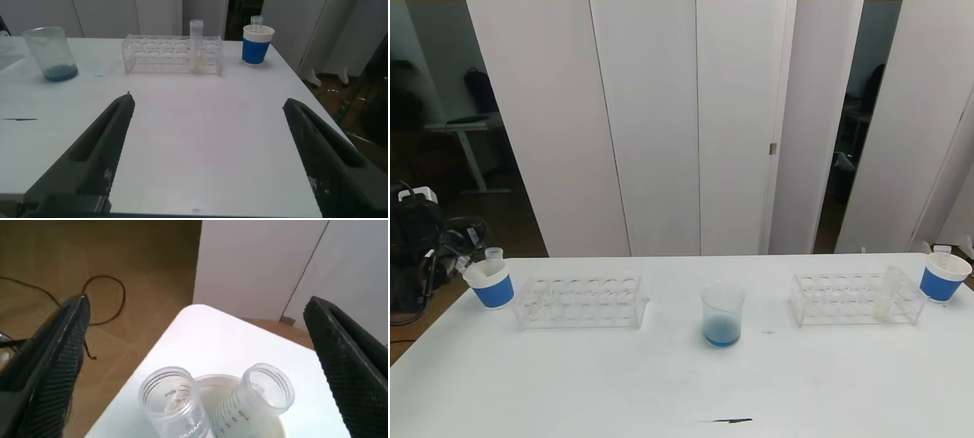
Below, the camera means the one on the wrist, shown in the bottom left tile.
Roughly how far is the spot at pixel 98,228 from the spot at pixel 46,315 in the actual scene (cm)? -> 75.3 cm.
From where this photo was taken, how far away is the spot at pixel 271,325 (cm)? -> 130.0 cm.
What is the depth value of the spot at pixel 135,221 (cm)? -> 181.5 cm.
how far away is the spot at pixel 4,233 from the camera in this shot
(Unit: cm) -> 164.0 cm.
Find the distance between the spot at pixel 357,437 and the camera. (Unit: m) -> 0.088 m.
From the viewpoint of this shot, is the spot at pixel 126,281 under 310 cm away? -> Yes.
